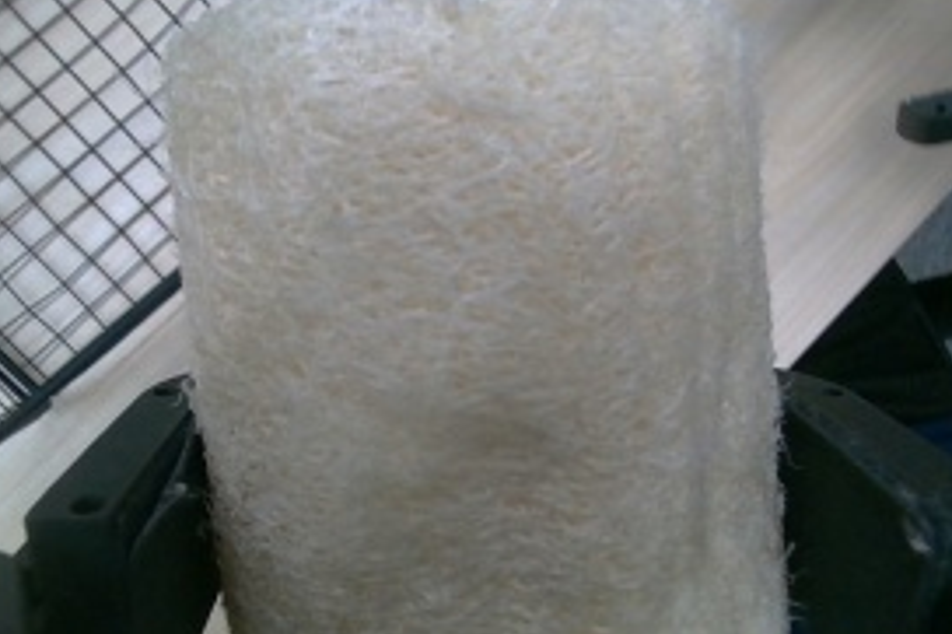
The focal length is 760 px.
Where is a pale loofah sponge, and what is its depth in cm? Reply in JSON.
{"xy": [463, 138], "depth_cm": 5.9}
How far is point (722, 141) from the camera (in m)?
0.07
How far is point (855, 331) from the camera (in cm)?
39.7
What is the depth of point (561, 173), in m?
0.06
